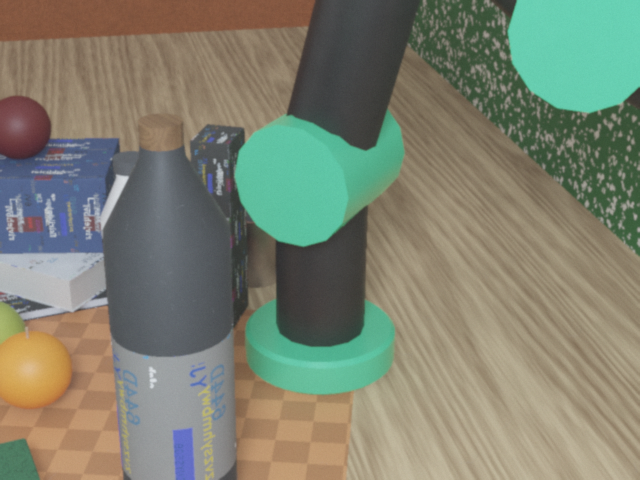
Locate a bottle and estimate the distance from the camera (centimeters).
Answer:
(171, 315), 74.2 centimeters

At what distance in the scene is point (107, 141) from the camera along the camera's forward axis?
120.6 centimetres

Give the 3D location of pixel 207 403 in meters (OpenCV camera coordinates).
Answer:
(-0.080, 0.117, 0.783)

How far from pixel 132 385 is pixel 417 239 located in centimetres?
58.1

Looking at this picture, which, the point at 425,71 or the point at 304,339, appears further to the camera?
the point at 425,71

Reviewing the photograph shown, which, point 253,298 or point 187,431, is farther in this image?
point 253,298

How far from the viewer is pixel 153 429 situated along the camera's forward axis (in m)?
0.783

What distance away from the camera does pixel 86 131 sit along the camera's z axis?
63.52 inches

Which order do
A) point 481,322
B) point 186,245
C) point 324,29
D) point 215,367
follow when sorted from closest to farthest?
point 186,245
point 215,367
point 324,29
point 481,322

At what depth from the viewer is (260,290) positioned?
117.3 cm

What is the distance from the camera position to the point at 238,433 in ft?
3.078

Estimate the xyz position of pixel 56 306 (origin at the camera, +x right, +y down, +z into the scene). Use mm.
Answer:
(-267, 67, 1112)

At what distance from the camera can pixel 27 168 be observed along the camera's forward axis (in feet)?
3.717

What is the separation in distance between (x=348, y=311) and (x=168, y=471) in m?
0.260

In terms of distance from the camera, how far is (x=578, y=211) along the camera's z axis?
53.84 inches

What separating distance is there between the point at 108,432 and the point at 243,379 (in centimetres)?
13.9

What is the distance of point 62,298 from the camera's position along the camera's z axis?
1.106m

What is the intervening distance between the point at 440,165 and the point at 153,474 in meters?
0.807
